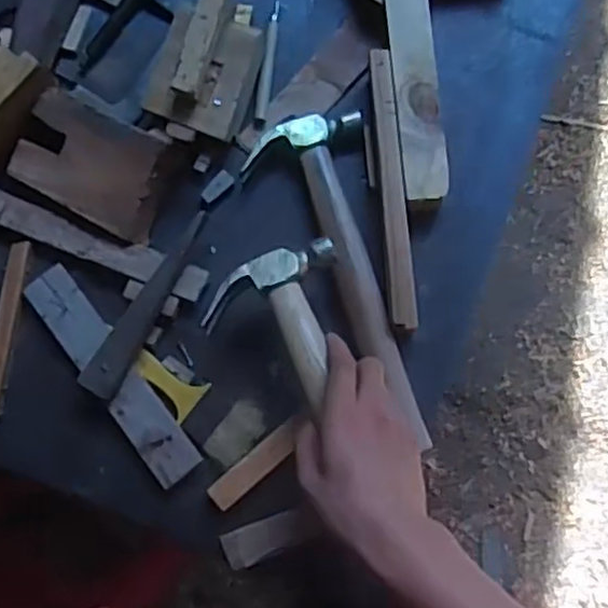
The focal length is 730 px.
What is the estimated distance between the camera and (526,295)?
57.01 inches

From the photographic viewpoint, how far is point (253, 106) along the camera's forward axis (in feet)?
2.282

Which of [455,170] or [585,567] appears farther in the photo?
[585,567]

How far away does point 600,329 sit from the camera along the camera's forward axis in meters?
1.429

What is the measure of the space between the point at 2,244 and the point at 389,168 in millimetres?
364

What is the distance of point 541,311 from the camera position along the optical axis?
1.433 metres

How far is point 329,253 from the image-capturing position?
0.599 metres

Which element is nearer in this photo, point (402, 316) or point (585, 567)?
point (402, 316)

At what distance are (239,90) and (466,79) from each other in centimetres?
22.3

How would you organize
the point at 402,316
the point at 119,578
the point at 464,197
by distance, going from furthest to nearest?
the point at 119,578 → the point at 464,197 → the point at 402,316

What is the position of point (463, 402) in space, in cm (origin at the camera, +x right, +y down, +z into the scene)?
(30.8, 19.1, 140.0)

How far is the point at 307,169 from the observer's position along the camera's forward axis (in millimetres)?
660

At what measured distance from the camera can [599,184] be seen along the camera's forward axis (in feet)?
4.943

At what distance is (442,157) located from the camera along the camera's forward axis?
2.106 feet

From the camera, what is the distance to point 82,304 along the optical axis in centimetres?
66.0

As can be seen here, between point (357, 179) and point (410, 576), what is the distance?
364 mm

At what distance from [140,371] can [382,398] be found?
233mm

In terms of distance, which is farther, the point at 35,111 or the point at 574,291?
the point at 574,291

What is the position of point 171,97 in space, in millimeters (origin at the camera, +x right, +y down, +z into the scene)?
(-120, -188, 662)

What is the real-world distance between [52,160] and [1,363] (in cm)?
18.8

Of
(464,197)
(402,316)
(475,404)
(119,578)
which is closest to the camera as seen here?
(402,316)

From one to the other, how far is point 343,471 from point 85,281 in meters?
0.317

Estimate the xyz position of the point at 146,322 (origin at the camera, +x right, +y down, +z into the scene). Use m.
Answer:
(-0.136, 0.016, 0.635)
